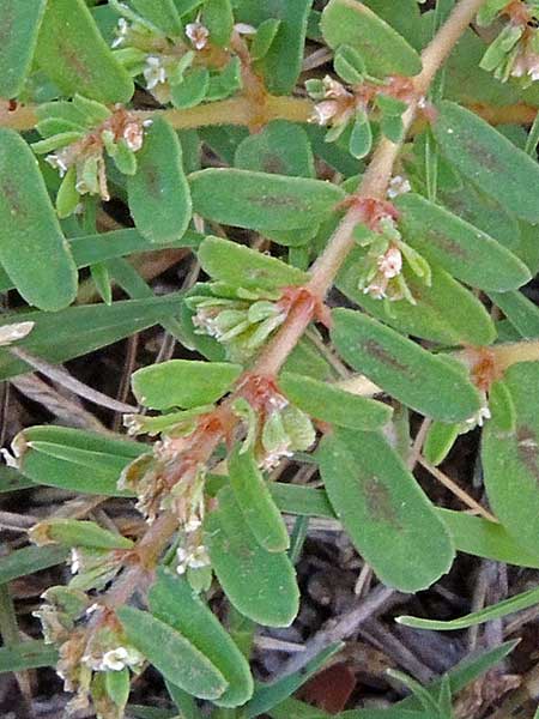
The physical length of the small green leaflet at <385, 509> comes to roughly eleven millimetres.
To fit around the small green leaflet at <385, 509>, the fingers should spread five millimetres.
From where the picture was taken, the small green leaflet at <385, 509> is about one hundred eight millimetres away.
